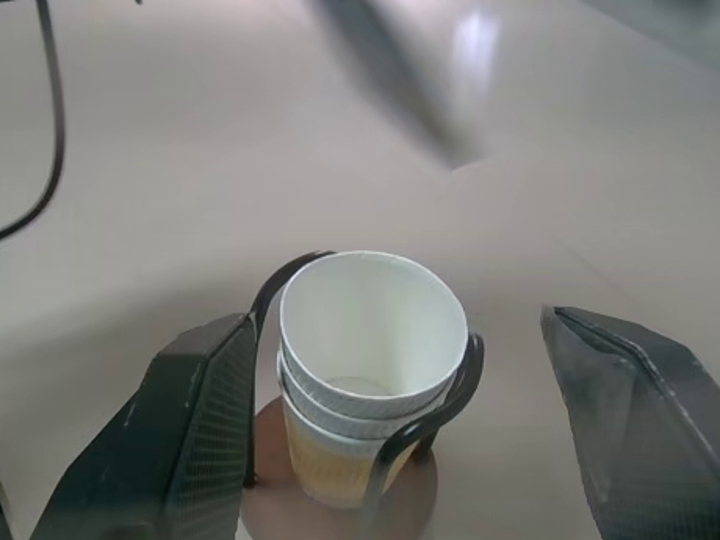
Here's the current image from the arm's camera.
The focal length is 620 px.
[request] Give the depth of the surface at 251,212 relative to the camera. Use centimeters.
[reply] It's roughly 44.3 cm from the lens.
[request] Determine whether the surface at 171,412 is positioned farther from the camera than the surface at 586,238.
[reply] No
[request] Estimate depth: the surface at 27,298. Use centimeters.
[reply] 36.9 cm or so.
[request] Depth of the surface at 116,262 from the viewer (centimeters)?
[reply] Approximately 39.7 cm.
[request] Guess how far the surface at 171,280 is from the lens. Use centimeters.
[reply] I'd estimate 39.1 cm.
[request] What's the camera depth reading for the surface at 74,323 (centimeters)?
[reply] Its depth is about 36.1 cm.
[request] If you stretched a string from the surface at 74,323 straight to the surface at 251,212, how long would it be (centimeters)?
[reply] Around 14.4 cm.
